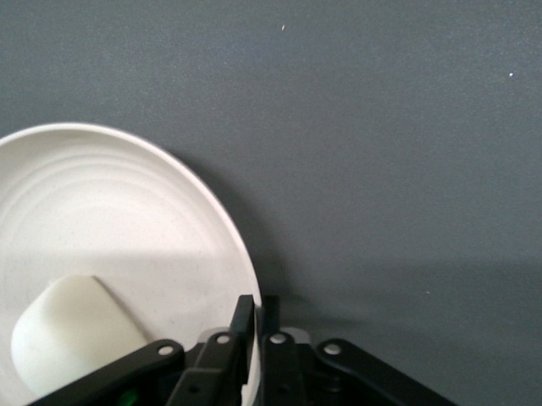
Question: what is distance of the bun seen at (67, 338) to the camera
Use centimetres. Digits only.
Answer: 16.1

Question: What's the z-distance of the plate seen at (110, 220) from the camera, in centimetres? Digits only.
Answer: 18.6

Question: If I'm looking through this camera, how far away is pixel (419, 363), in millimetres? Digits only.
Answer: 169

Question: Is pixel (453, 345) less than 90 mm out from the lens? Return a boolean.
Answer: false

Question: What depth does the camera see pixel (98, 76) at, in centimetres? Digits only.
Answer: 18.2

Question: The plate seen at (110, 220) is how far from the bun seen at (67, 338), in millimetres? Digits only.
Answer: 63

